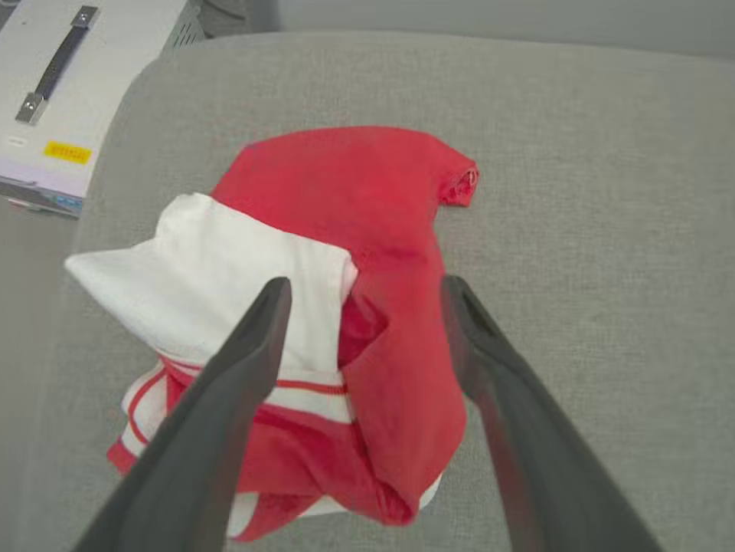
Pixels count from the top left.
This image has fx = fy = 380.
The black handle at (57, 66) lies at a distance from the yellow label at (66, 151) of about 5.3 inches.
From where the picture was taken, the yellow label at (66, 151) is about 17.3 inches away.
Checking the spot at (572, 280) against the spot at (41, 165), the one with less depth is the spot at (572, 280).
In camera coordinates, the spot at (622, 343) has a depth of 8.3 inches.
The camera is separated from the black handle at (57, 66) by 18.2 inches.
The white case at (92, 83) is at a depth of 18.2 inches.
